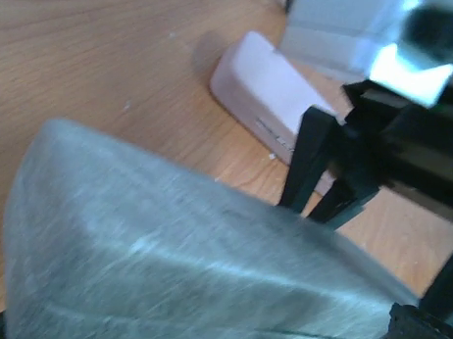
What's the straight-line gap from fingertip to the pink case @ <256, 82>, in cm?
22.6 cm
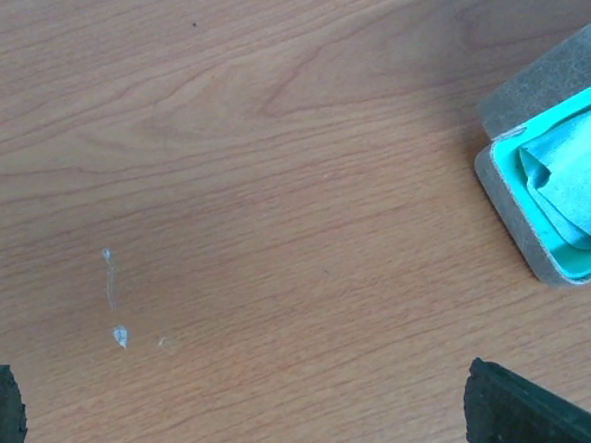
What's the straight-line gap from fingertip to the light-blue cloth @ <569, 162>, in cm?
18.2 cm
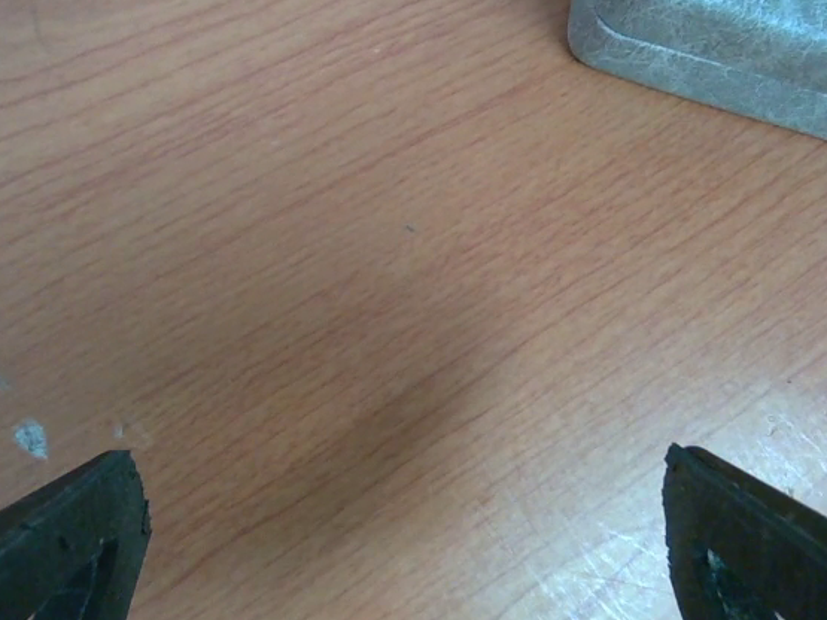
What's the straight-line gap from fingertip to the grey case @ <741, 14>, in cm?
11.0 cm
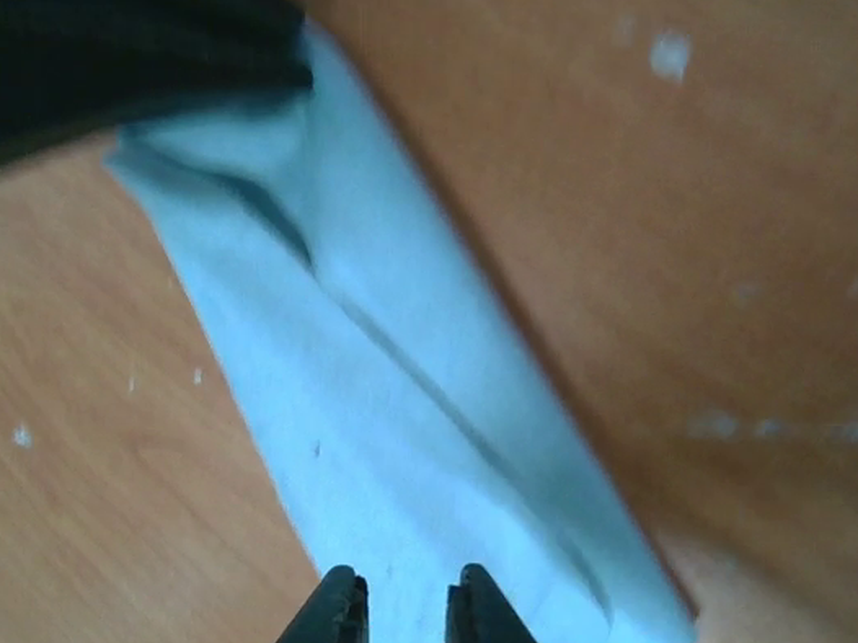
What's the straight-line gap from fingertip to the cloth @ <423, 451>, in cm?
3.3 cm
